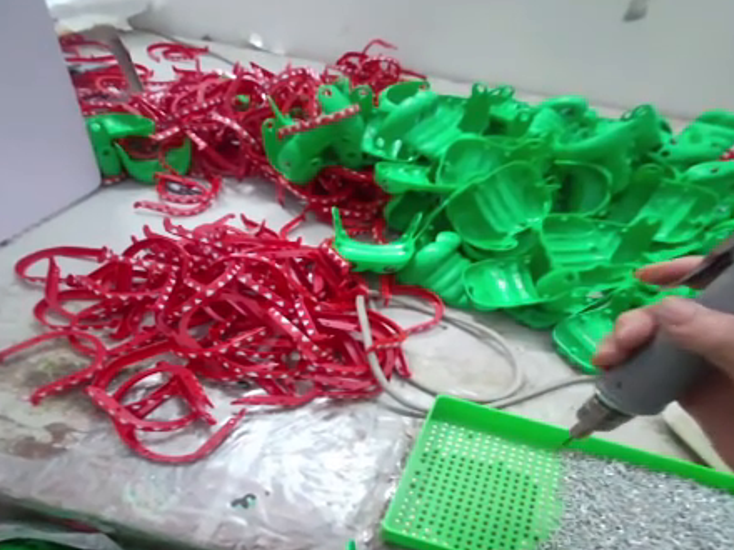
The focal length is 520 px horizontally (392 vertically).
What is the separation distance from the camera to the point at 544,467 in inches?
14.87

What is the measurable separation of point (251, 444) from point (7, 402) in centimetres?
19.9

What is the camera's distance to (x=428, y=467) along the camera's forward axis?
1.188 ft

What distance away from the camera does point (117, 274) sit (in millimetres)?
489

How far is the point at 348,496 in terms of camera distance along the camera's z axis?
13.21 inches

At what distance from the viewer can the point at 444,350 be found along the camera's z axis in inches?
19.71

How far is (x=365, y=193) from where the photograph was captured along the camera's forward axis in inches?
27.02

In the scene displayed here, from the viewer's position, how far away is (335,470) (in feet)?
1.167

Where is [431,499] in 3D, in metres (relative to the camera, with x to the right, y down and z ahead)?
(0.048, 0.206, 0.335)

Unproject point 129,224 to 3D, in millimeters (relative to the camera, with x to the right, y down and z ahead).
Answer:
(-267, -73, 610)

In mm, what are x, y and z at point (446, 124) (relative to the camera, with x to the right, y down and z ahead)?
(88, -219, 708)

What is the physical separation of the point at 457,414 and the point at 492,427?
0.103 feet

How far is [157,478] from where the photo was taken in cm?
32.7

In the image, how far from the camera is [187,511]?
1.019 ft

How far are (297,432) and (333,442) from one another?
0.099ft
